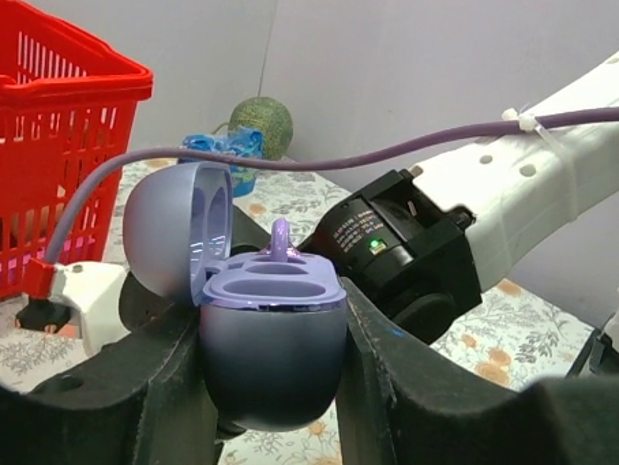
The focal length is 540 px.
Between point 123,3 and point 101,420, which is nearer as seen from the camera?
point 101,420

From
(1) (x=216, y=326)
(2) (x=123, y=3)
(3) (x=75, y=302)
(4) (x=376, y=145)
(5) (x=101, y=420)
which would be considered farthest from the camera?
(4) (x=376, y=145)

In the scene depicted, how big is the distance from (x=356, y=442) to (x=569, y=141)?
229 millimetres

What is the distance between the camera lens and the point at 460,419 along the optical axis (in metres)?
0.042

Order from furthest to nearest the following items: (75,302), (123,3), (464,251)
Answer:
(123,3) → (75,302) → (464,251)

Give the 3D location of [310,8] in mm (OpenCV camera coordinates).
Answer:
(1, -409, 969)

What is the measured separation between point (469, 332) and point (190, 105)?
0.629 m

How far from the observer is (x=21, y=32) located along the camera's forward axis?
0.642 meters

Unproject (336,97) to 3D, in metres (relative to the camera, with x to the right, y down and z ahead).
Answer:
(0.049, -0.249, 0.988)

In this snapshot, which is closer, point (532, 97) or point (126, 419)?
point (126, 419)

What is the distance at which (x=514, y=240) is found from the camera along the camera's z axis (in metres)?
0.277

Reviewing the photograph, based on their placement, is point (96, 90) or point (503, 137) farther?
point (96, 90)

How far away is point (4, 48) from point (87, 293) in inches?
20.61

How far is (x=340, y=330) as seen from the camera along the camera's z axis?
0.097 meters

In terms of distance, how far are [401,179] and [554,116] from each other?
0.082 metres

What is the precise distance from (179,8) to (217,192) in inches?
33.17

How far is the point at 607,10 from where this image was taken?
0.701 meters

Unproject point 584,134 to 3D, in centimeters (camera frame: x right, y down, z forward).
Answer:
(13.6, -4.9, 27.0)

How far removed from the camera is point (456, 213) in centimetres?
26.3

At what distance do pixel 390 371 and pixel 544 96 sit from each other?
794mm

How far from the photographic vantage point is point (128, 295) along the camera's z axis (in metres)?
0.240

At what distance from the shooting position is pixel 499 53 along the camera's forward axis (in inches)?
31.29

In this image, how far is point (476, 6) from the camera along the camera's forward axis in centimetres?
79.5
